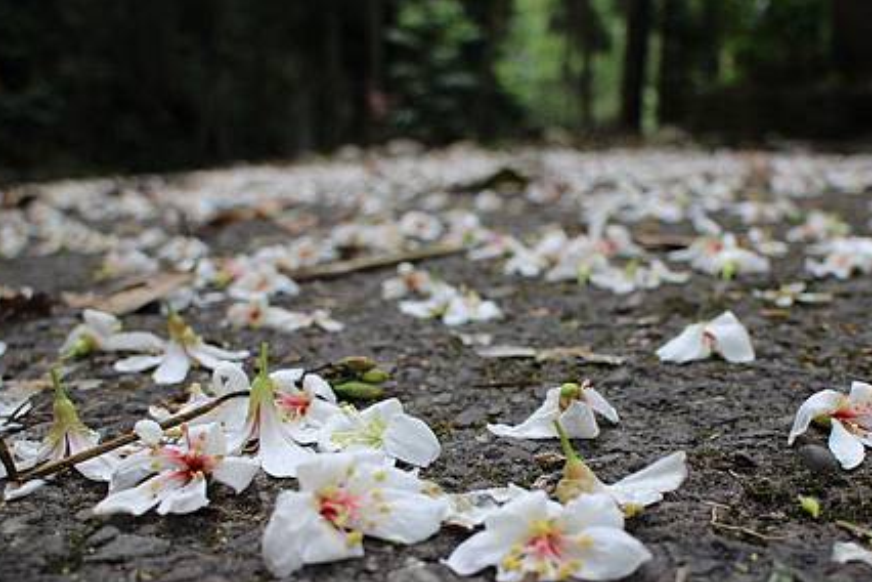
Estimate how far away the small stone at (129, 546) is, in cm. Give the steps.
Edges: (88, 558), (169, 543)
Real size ≈ 2.2 cm
Apparent size = √((169 − 88)² + (558 − 543)²) = 82 px
Focal length ≈ 930 px
Distance from the camera = focal length × real size / apparent size = 930 × 2.2 / 82 = 25.0 cm
